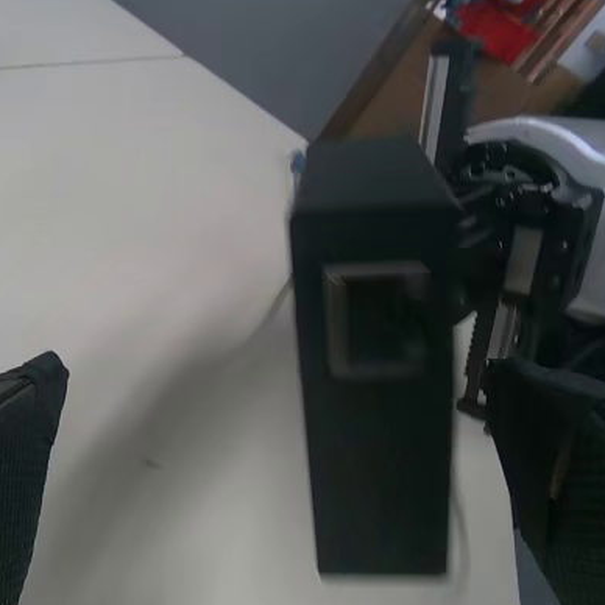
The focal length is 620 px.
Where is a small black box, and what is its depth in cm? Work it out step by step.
Pixel: (375, 214)
Endpoints: (300, 356), (451, 356)
Size in the image = 451 - 300 = 151 px
Actual size ≈ 2.1 cm
Depth = focal length · actual size / size in the image = 620 · 2.1 / 151 = 8.6 cm
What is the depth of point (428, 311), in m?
0.084
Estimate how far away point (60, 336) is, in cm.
23.5
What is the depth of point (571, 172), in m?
0.158
